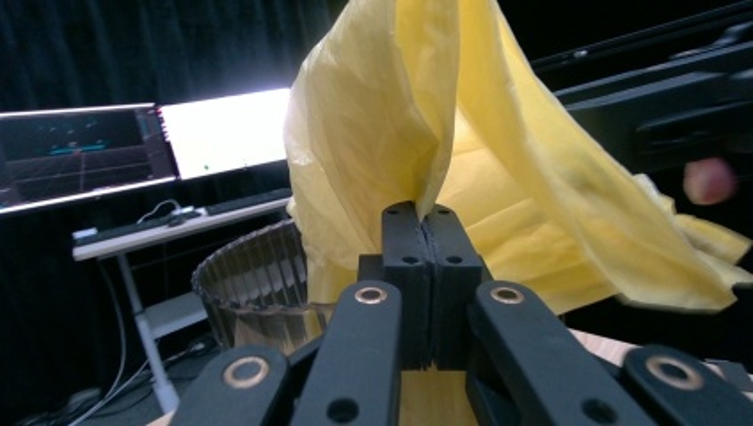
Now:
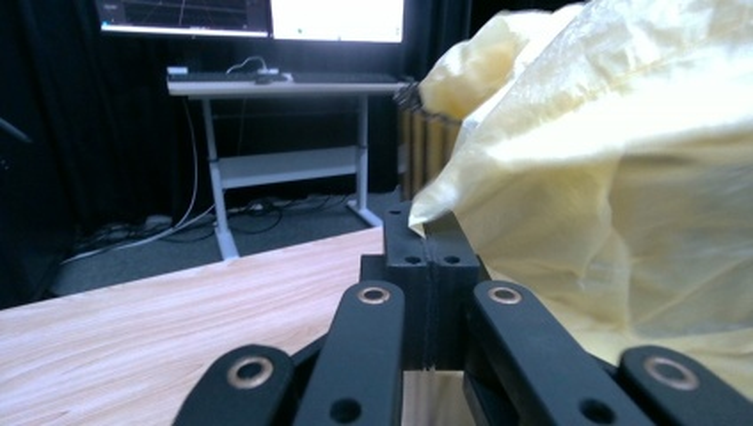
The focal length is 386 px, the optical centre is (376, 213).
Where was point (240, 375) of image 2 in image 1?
on the gripper
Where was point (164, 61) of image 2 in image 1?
[70, 227]
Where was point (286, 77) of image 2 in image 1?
[200, 212]
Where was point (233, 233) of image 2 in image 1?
[175, 383]
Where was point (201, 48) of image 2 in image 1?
[109, 206]
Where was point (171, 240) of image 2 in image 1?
[102, 415]
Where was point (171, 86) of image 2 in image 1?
[77, 251]
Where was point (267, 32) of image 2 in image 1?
[174, 176]
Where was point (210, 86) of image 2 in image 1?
[120, 240]
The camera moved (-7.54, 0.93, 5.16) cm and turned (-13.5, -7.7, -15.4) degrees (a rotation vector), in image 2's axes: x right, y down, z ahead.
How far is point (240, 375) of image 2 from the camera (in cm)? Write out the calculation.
Match in image 1: it moves with the camera, so can't triangulate
Depth ≈ 5.7 cm
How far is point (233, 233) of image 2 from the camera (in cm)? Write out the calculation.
Match in image 1: (175, 383)
Lens distortion: small
Corrected for the turn = (175, 383) rotated by (13.5, 7.7, 15.4) degrees = (224, 232)
Shift in x = 224 - 233 = -9 px, too small to triangulate
Depth ≈ 185.1 cm
